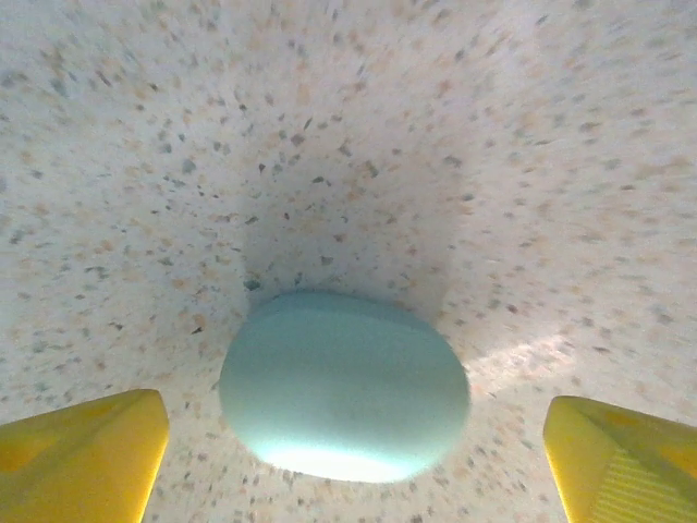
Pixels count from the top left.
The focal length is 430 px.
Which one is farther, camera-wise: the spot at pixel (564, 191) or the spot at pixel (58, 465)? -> The spot at pixel (564, 191).
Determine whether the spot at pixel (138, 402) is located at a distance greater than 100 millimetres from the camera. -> No.
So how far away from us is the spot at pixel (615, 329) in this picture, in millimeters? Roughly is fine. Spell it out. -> One hundred twenty-six millimetres.
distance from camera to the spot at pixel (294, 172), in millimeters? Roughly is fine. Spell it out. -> One hundred twelve millimetres.
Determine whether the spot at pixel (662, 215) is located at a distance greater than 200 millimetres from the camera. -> No.
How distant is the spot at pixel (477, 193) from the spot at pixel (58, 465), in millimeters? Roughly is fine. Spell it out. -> One hundred seven millimetres.
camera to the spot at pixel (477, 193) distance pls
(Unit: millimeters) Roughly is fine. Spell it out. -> One hundred sixteen millimetres.
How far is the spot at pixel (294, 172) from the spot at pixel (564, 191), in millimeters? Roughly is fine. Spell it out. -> Seventy-five millimetres.
